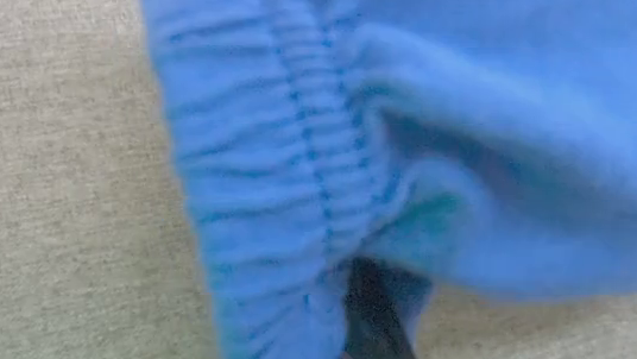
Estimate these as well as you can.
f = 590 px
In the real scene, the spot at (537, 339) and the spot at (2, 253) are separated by 0.133 metres, point to point.
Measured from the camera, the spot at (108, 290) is 0.130 metres away.
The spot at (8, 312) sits 0.123 metres from the camera.
